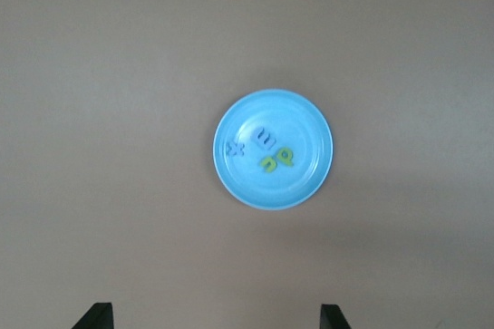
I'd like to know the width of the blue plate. 200 mm
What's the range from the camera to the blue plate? 604 mm
